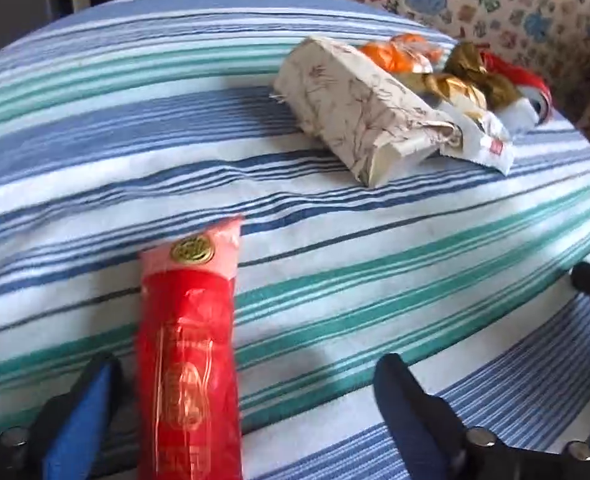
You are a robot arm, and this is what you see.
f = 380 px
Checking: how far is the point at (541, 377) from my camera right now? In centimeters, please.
Depth: 14.1 centimetres.
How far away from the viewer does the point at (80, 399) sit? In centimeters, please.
Around 7.7 centimetres.
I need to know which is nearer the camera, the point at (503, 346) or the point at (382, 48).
Closer: the point at (503, 346)
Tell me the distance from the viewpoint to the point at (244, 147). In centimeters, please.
Approximately 18.2 centimetres.
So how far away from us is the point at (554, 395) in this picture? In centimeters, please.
13.6 centimetres or so.
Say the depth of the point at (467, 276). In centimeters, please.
I'd say 16.5 centimetres.
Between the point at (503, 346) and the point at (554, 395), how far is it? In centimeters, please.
Roughly 3.9 centimetres.
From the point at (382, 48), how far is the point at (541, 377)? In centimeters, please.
I'd say 21.1 centimetres.
